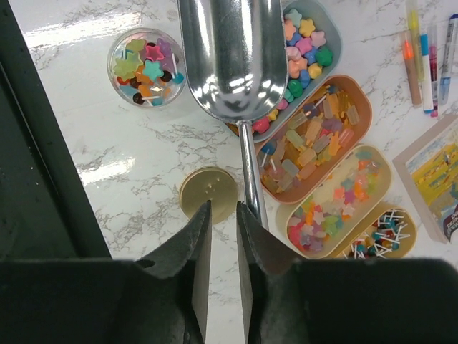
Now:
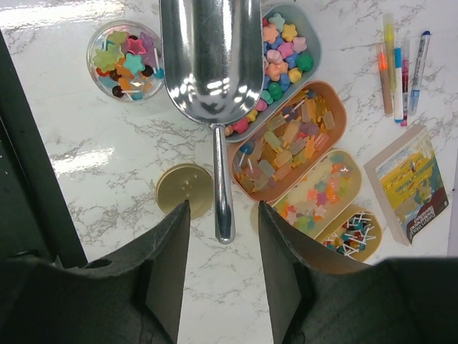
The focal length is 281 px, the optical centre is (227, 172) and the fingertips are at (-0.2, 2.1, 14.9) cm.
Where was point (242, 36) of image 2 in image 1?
[263, 30]
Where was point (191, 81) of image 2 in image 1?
[213, 80]
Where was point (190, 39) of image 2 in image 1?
[210, 38]
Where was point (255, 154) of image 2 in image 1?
[277, 154]
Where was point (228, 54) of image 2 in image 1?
[249, 50]
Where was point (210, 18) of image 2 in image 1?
[228, 15]
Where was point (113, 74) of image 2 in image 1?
[133, 81]
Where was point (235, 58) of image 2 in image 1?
[257, 53]
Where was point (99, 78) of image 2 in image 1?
[120, 86]
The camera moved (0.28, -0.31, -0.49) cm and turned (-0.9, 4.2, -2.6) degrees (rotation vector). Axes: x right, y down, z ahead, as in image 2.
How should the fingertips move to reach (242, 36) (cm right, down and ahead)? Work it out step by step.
Same point in image 1: (263, 30)
Lens distortion: small
Without the rotation = (263, 30) rotated by (0.9, -4.2, 2.6) degrees = (249, 27)
Shift in y = 27 − 36 = -9 px, too small to triangulate
Estimated depth ≈ 14.1 cm
Right of the camera = (x − centre x) × depth ÷ focal length = (242 − 227) × 14.1 ÷ 281 = 0.8 cm
Down from the camera = (y − centre y) × depth ÷ focal length = (36 − 172) × 14.1 ÷ 281 = -6.8 cm
From the fingertips = (right, down, depth) − fingertips = (0.8, -6.8, 14.1) − (-0.2, 2.1, 14.9) = (1.0, -8.9, -0.8) cm
Is that point where the fingertips would close? no
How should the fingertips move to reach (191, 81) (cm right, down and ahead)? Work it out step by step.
Same point in image 1: (213, 80)
Lens distortion: small
Without the rotation = (213, 80) rotated by (0.9, -4.2, 2.6) degrees = (196, 74)
Shift in y = 74 − 81 = -7 px, too small to triangulate
Estimated depth ≈ 14.2 cm
Right of the camera = (x − centre x) × depth ÷ focal length = (191 − 227) × 14.2 ÷ 281 = -1.8 cm
Down from the camera = (y − centre y) × depth ÷ focal length = (81 − 172) × 14.2 ÷ 281 = -4.6 cm
From the fingertips = (right, down, depth) − fingertips = (-1.8, -4.6, 14.2) − (-0.2, 2.1, 14.9) = (-1.6, -6.7, -0.7) cm
Is that point where the fingertips would close? no
